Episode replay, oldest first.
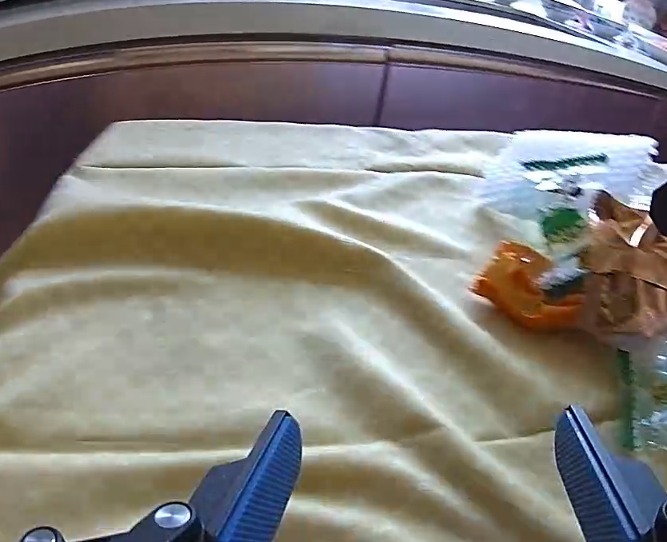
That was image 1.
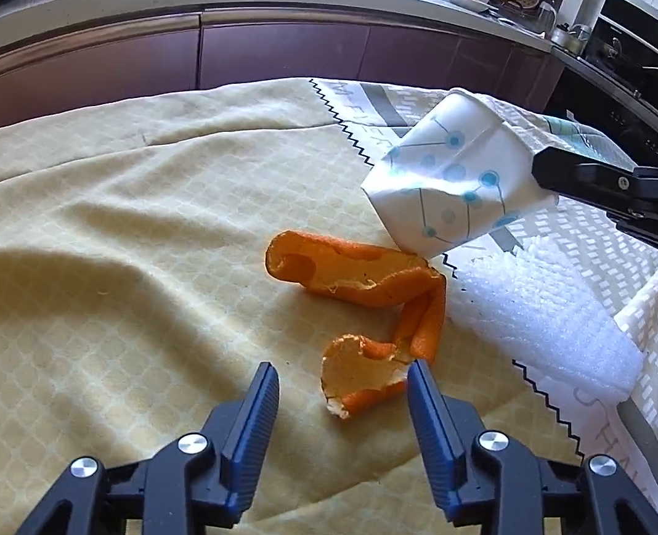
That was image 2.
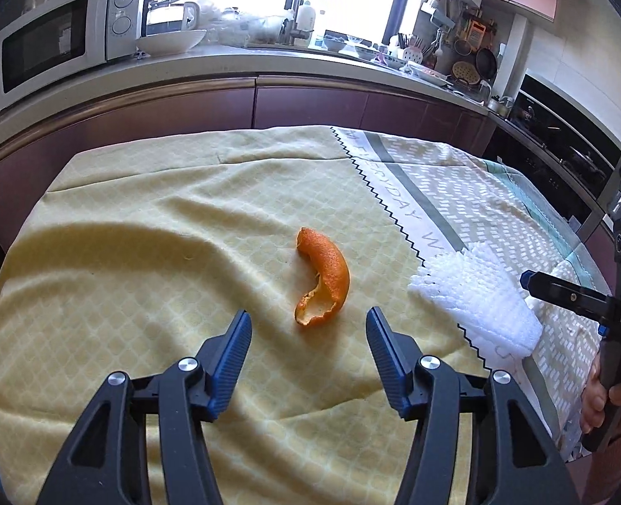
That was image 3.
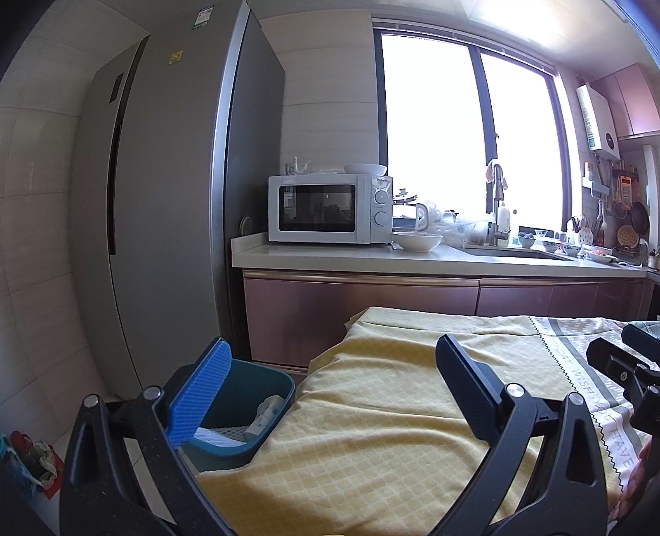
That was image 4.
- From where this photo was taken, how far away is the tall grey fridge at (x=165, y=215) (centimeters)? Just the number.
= 62.6
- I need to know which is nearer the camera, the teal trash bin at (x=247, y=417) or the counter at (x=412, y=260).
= teal trash bin
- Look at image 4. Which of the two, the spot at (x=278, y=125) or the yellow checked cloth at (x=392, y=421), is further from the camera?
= spot at (x=278, y=125)
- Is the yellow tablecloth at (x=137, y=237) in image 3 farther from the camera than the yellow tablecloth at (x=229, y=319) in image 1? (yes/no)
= no
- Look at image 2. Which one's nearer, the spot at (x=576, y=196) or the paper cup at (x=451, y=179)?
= spot at (x=576, y=196)
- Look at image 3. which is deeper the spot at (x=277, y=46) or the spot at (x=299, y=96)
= spot at (x=277, y=46)
